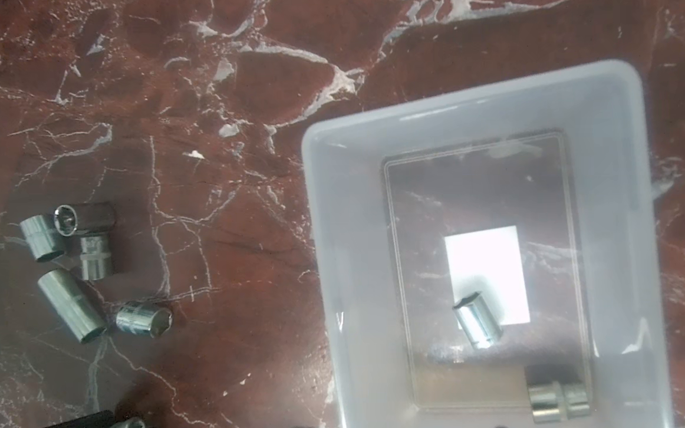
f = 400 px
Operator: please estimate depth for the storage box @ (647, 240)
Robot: By my estimate, the storage box @ (647, 240) is 108 millimetres from the camera.
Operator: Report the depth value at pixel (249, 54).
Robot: From the lens, pixel (249, 54) is about 235 millimetres away.
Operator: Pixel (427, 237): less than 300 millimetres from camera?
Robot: Yes
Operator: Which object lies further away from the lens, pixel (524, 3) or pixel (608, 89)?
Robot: When pixel (524, 3) and pixel (608, 89) are compared by camera distance, the farther is pixel (524, 3).
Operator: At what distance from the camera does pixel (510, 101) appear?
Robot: Pixel (510, 101) lies at roughly 127 millimetres from the camera.
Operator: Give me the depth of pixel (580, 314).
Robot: The distance from the camera to pixel (580, 314) is 176 millimetres.
